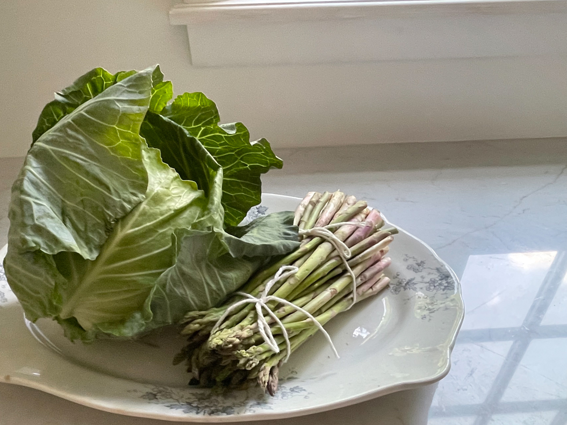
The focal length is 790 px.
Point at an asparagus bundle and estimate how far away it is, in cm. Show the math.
Pixel: (304, 290)
Edge pixels: (192, 382), (380, 215)
Apparent size = sqrt((380 - 192)^2 + (382 - 215)^2) = 251 px
Physical size ≈ 20.8 cm
Distance from the camera = focal length * physical size / apparent size = 790 * 20.8 / 251 = 65.5 cm
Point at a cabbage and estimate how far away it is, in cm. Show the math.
Pixel: (135, 207)
Edge pixels: (7, 279), (265, 141)
Apparent size = sqrt((265 - 7)^2 + (279 - 141)^2) = 293 px
Physical size ≈ 22.0 cm
Distance from the camera = focal length * physical size / apparent size = 790 * 22.0 / 293 = 59.3 cm
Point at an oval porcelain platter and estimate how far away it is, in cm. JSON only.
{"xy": [307, 376], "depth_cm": 63.0}
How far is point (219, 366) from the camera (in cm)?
60.1
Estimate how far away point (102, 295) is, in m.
0.589
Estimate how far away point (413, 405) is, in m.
0.611
